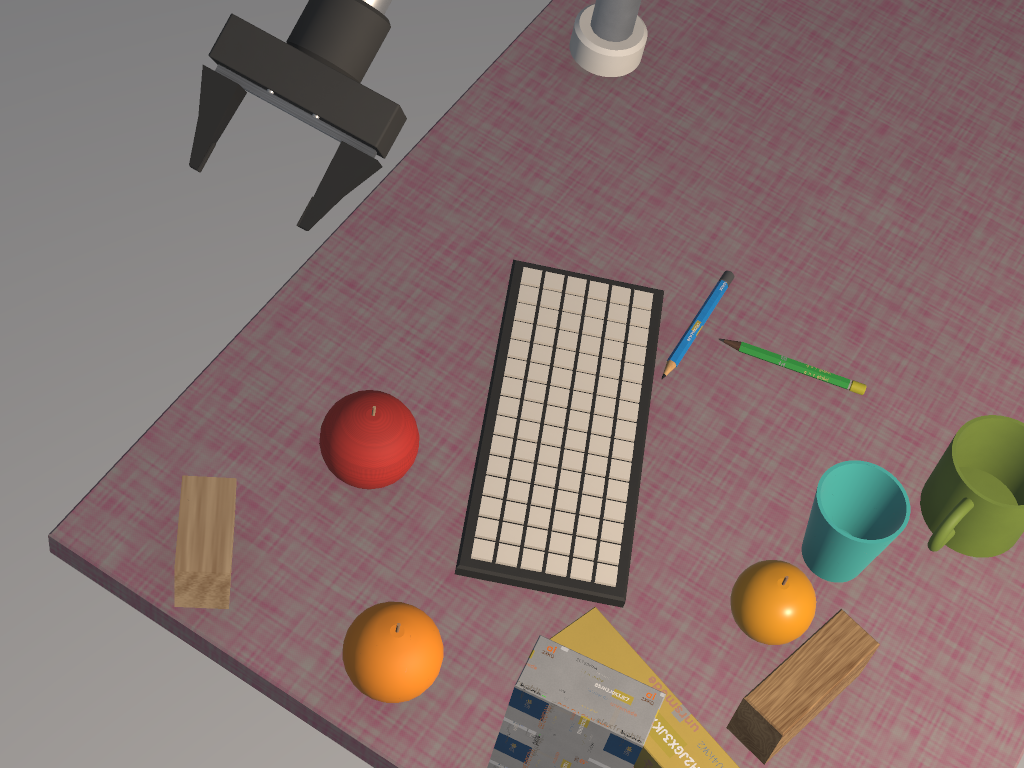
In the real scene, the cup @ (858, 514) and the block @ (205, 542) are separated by 0.5 m, point to point.
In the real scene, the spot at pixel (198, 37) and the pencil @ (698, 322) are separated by 1.2 m, point to point.
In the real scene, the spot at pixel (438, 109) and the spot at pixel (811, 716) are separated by 1.3 m, point to point.
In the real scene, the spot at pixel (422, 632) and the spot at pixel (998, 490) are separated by 0.5 m, point to point.
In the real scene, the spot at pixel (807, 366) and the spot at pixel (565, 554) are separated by 0.3 m, point to point.
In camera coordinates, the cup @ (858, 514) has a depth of 1.5 m.
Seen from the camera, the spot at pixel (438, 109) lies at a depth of 2.5 m.
